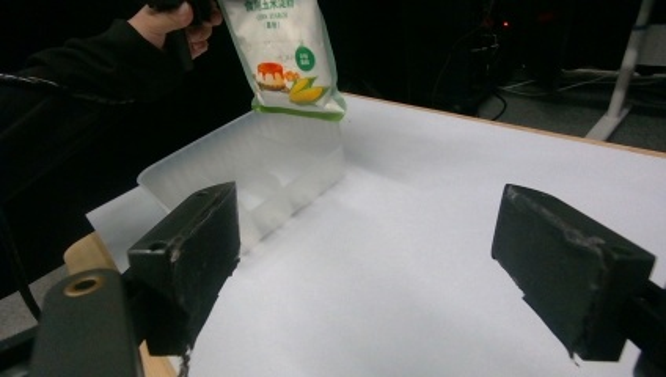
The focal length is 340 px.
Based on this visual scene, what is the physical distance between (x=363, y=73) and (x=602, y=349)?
176.9cm

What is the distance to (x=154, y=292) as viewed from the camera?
6.5 cm

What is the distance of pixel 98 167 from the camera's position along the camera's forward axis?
1.14 m

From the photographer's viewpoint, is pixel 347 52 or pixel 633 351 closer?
pixel 633 351

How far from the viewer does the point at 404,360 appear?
10.52 inches

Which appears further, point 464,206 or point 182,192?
point 182,192

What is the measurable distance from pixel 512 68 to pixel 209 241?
7.879ft

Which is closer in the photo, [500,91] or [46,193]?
[46,193]

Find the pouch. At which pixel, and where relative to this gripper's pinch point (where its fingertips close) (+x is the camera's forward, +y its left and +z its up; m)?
(286, 54), offset (0.264, 0.059, 0.158)

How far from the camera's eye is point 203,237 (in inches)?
2.95

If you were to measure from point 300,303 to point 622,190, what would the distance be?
35.3 centimetres

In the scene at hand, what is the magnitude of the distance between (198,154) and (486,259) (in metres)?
0.37

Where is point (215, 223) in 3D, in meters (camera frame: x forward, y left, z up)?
(0.081, 0.027, -0.008)

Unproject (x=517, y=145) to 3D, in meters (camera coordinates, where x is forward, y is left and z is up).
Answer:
(0.453, -0.249, 0.059)

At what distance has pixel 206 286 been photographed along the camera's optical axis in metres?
0.08

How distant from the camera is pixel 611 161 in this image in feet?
1.29

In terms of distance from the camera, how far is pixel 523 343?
0.26 meters

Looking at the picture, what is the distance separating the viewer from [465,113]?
1.83 meters
